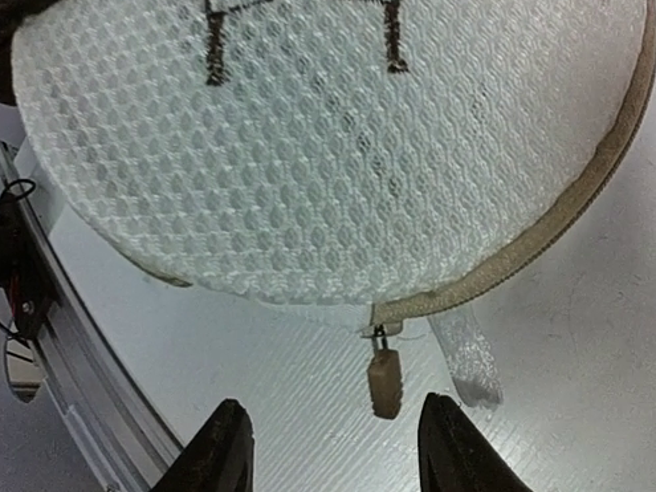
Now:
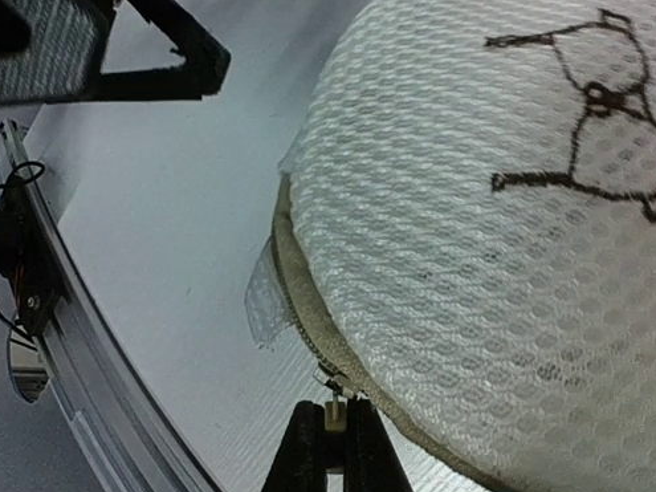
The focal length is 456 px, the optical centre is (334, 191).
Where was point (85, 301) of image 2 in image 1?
[75, 303]
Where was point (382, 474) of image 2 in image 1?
on the gripper
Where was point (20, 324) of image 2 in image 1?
[16, 329]
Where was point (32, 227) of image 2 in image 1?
[24, 239]
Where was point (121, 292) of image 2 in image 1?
[107, 292]
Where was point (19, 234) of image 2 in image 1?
[12, 246]
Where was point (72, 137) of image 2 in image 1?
hidden
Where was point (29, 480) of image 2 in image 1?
[26, 479]
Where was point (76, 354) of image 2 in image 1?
[67, 352]
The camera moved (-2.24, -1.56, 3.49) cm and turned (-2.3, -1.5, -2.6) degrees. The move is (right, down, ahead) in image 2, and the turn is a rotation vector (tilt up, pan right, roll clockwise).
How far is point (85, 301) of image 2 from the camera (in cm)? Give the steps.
In image 1: (75, 303)
Lens distortion: too large to triangulate
Depth by eye ≈ 34.1 cm
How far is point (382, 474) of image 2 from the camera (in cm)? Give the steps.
In image 1: it moves with the camera, so can't triangulate
Depth by eye ≈ 6.4 cm
